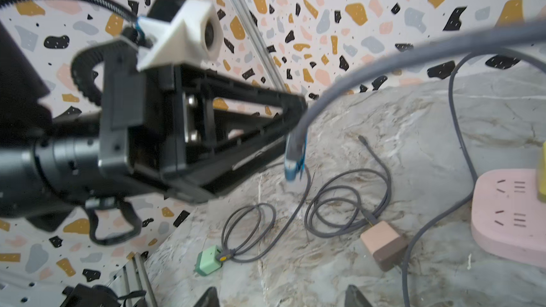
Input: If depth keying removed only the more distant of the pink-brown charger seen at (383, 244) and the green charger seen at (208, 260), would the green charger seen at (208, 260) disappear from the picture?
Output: yes
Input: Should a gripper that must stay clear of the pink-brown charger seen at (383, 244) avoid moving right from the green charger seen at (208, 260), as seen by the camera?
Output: yes
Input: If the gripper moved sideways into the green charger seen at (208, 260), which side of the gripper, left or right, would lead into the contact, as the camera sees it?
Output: left
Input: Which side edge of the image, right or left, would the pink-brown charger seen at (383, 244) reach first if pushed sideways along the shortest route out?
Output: right
